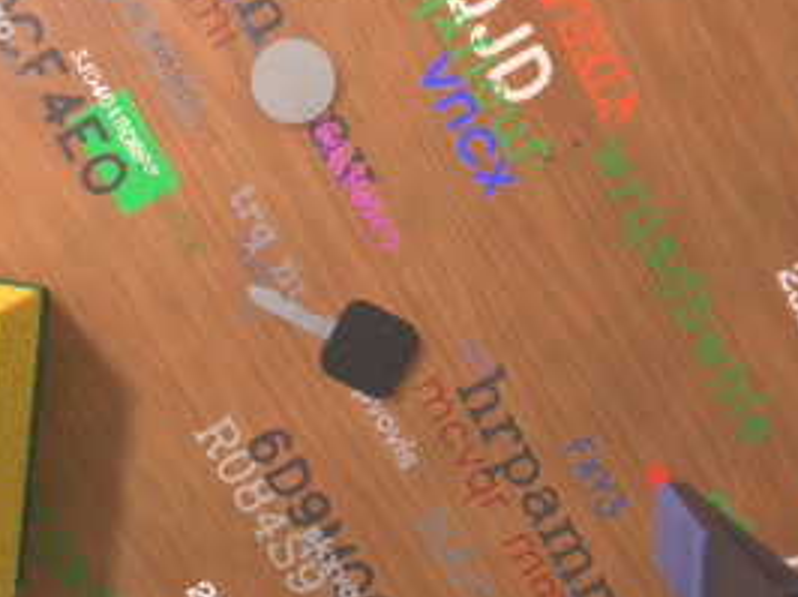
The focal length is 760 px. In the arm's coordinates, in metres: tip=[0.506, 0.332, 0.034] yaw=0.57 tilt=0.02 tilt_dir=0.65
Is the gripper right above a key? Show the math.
Key: at (352, 340)
Going straight down, the gripper lands at: (335, 323)
Offset right in the picture ~ 0.005 m
Offset up in the picture ~ -0.005 m
Picture right, in the arm's axes = (cos(yaw), sin(yaw)) = (cos(0.57), sin(0.57)) = (0.842, 0.540)
Picture up, in the arm's axes = (-sin(yaw), cos(yaw)) = (-0.540, 0.842)
Move = offset right * picture right + offset up * picture up = 0.005 * (0.842, 0.540) + (-0.005) * (-0.540, 0.842) = (0.007, -0.002) m
Target = tip + move = (0.506, 0.332) + (0.007, -0.002) = (0.513, 0.330) m
Length of the move = sqrt(0.007**2 + (-0.002)**2) = 0.007 m
Lined up (within 0.02 m)? 0.007 < 0.02, so yes
